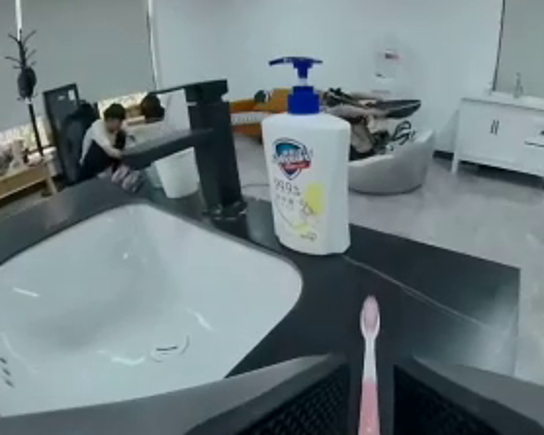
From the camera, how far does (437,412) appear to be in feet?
0.181

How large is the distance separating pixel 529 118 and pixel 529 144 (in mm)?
229

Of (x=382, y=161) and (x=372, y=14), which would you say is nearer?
(x=382, y=161)

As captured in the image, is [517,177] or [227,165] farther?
[517,177]

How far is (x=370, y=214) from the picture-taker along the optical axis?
1.982 metres

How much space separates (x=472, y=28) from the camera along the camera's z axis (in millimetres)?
2165

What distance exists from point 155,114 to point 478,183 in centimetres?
417.7

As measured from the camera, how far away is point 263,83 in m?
4.202

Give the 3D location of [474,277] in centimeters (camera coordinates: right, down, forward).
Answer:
(19.6, 6.2, 24.1)

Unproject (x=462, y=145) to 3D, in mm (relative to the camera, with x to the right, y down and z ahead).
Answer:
(1713, -678, 2264)

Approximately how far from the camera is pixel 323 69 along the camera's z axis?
3487 millimetres

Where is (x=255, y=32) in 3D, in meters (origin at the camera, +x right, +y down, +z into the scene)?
(-0.367, -2.622, 3.933)

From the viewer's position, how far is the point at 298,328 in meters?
0.237

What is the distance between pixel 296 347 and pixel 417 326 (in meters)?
0.100

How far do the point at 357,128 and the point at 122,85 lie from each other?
11.133ft

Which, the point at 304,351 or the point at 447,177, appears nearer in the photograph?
the point at 304,351

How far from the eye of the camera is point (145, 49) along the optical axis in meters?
3.921

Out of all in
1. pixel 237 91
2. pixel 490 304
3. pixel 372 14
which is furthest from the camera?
pixel 237 91

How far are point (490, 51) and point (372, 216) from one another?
2.193m

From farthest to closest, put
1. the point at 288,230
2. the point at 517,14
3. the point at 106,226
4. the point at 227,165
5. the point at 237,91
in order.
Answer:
the point at 237,91 → the point at 517,14 → the point at 106,226 → the point at 227,165 → the point at 288,230

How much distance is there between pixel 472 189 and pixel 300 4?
123.00 inches

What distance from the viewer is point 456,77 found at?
8.090ft

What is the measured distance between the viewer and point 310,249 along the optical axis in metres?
0.314
